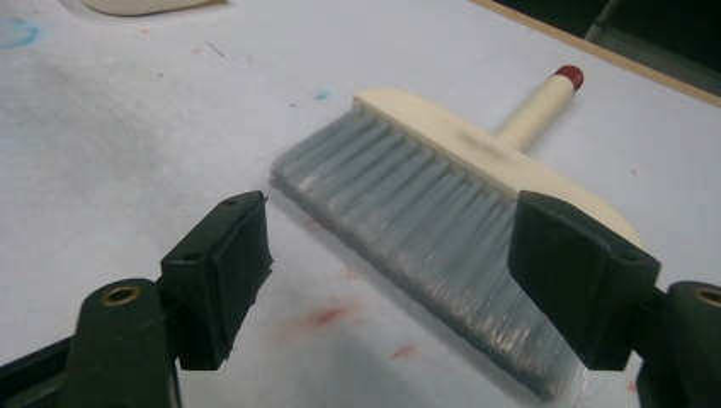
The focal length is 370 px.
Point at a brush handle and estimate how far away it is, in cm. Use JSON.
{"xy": [541, 107], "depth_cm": 25.1}
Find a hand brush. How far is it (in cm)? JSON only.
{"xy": [403, 177], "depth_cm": 17.5}
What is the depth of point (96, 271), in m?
0.141
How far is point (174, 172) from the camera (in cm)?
17.8
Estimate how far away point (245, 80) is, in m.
0.239
